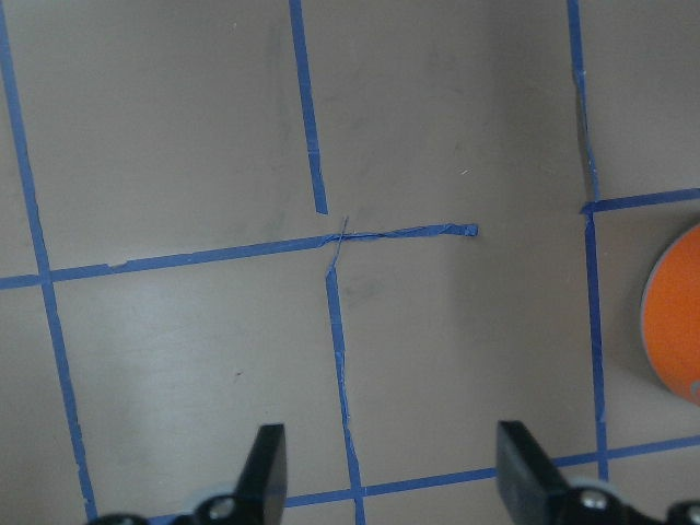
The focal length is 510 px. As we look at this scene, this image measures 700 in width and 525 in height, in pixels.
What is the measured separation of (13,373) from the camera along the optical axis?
0.447m

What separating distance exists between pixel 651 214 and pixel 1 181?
0.569 meters

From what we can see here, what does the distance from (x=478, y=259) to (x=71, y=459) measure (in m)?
0.411

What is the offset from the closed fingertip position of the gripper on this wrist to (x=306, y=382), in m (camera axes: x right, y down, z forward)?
(-0.053, 0.050, 0.302)

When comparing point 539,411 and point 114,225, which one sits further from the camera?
point 539,411

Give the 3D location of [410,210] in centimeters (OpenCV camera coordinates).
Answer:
(5.2, -4.8, 44.8)

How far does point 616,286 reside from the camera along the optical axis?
1.532 ft

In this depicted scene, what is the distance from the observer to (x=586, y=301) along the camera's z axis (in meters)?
0.467

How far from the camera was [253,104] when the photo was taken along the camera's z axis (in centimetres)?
43.0

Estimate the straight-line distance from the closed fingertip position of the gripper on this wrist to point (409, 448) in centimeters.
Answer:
33.8

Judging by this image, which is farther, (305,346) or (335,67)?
(305,346)

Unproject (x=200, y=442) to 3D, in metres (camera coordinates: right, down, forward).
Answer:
(-0.138, 0.163, 0.464)

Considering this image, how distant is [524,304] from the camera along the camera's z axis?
1.523 ft

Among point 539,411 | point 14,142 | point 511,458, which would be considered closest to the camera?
point 511,458

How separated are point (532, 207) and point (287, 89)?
0.780 ft

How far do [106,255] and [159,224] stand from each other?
5.3 centimetres

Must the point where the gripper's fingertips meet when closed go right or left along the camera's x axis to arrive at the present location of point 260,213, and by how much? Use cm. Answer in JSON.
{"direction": "left", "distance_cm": 9.1}

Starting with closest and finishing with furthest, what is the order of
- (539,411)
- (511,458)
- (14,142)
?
(511,458) → (14,142) → (539,411)

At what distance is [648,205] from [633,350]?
136 millimetres

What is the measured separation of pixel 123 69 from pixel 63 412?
1.000 feet

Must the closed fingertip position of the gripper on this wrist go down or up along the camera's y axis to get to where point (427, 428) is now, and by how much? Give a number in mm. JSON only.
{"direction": "down", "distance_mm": 95}

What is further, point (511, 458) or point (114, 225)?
point (114, 225)

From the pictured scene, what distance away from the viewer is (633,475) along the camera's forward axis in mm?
492

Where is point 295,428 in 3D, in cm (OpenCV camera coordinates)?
(-5.1, 15.1, 46.7)

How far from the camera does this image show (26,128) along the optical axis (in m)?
0.422

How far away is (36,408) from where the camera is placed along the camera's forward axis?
452 millimetres

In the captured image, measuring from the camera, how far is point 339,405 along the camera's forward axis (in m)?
0.467
